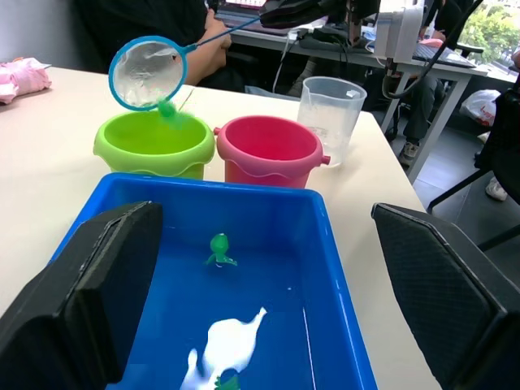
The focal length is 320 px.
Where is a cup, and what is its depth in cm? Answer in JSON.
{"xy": [331, 103], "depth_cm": 40.6}
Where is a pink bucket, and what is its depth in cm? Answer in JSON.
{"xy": [257, 160], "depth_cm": 28.2}
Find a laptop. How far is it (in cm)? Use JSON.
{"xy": [459, 60], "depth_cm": 96.7}
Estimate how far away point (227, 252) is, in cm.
29.5
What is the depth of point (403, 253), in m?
0.08
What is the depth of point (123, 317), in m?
0.07
